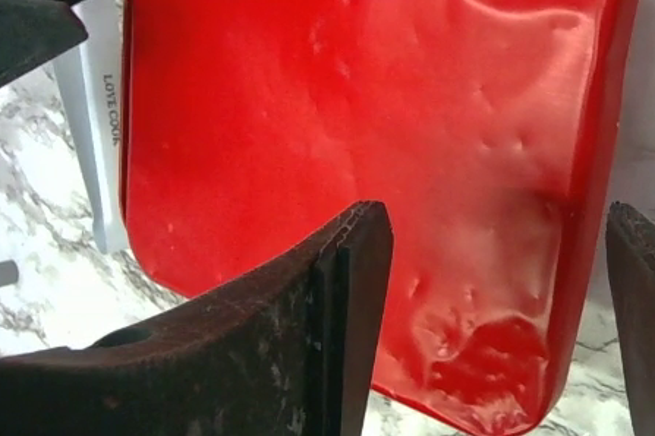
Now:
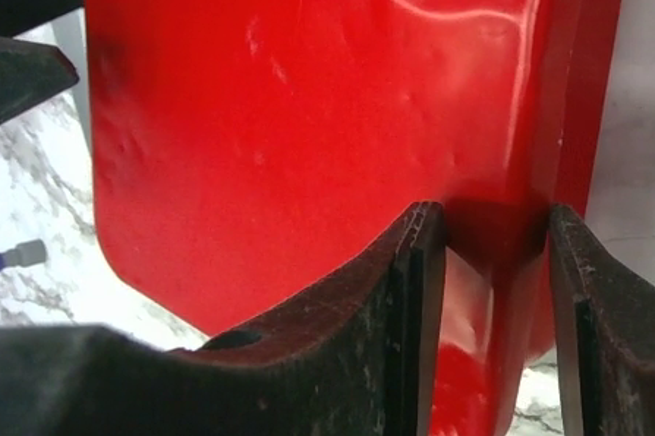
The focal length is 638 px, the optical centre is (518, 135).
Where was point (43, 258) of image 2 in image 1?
[14, 279]
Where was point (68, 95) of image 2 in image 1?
[52, 113]
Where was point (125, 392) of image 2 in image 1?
on the gripper
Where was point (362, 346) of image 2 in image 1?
on the gripper
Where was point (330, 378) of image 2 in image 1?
on the gripper
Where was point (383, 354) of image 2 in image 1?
on the gripper
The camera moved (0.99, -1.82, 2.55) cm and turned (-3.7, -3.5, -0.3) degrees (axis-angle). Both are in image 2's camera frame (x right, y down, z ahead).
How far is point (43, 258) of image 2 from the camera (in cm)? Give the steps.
Same point in image 1: (14, 279)
Lens distortion: too large to triangulate
Depth ≈ 47.5 cm
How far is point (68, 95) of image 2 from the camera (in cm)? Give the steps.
Same point in image 1: (52, 113)
Lens distortion: too large to triangulate
Depth ≈ 41.5 cm
